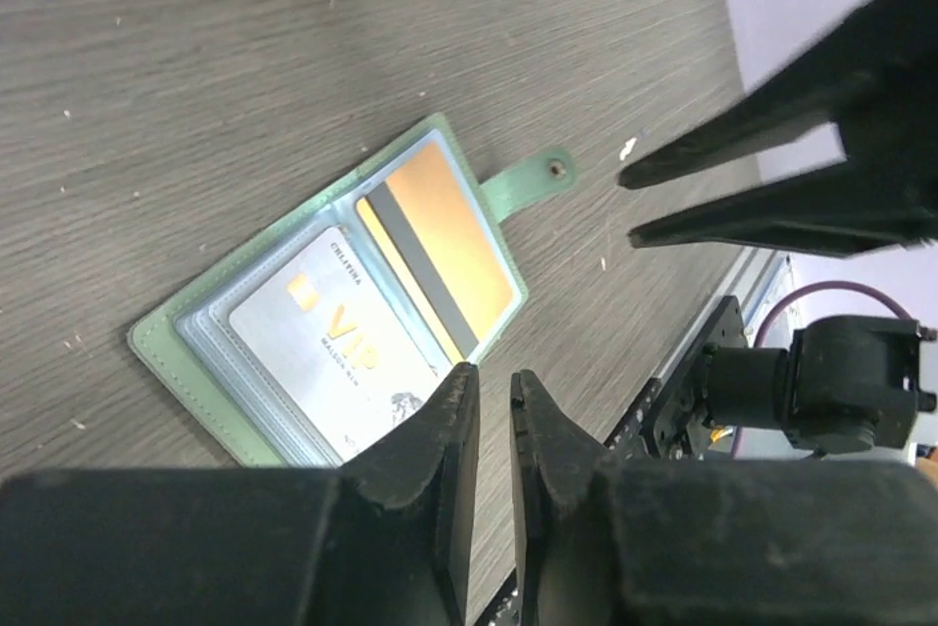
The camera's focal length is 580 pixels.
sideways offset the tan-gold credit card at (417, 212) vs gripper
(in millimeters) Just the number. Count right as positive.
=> -32
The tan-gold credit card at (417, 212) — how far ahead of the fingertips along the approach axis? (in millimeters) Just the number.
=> 100
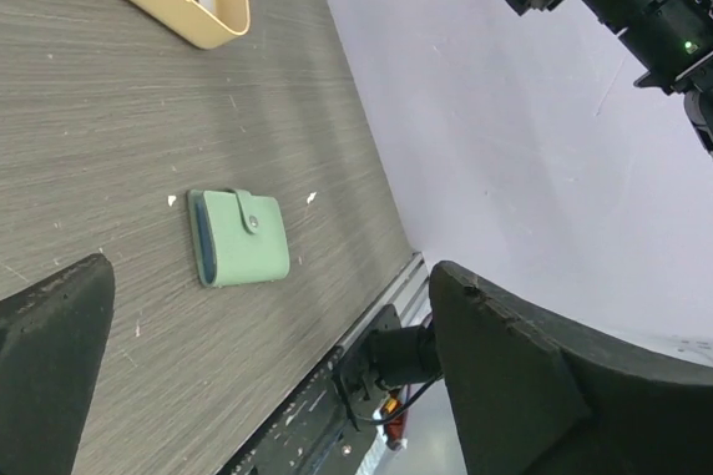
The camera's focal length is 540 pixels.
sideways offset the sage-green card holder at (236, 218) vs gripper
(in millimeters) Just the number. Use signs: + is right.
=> -31
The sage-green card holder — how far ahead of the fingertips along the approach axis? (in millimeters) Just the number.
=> 186
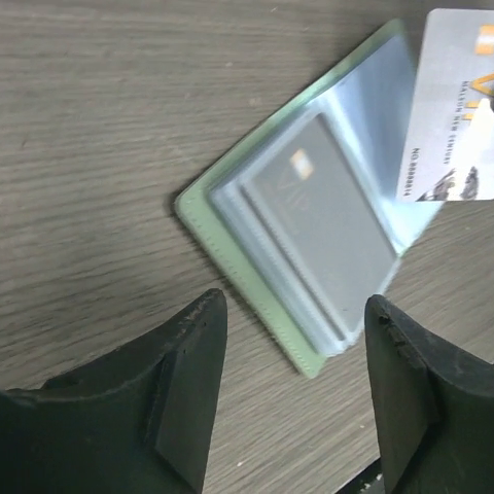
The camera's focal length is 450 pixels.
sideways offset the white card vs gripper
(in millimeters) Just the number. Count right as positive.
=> 74
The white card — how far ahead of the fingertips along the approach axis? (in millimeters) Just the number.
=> 97
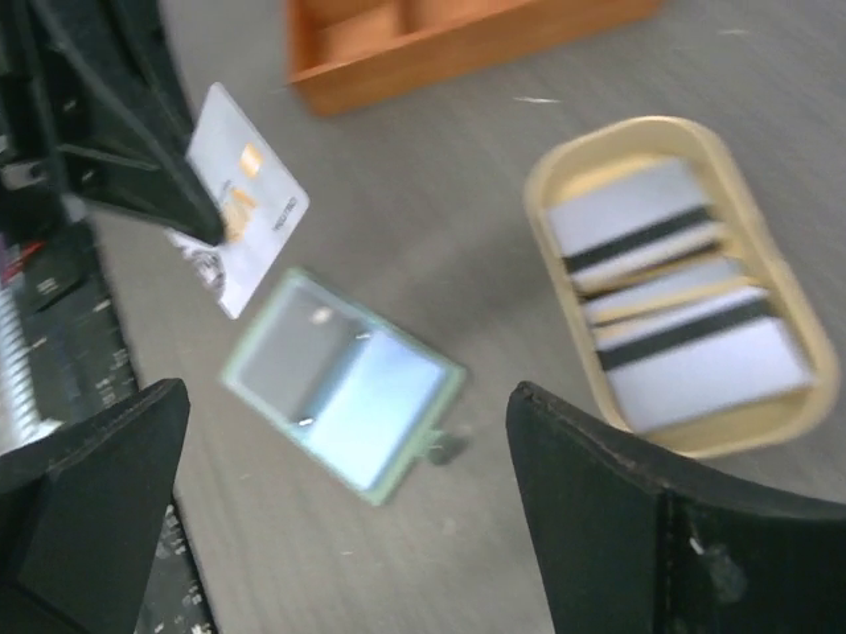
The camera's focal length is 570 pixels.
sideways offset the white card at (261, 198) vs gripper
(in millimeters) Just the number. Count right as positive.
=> -29
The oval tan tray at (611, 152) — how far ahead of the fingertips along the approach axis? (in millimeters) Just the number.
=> 220
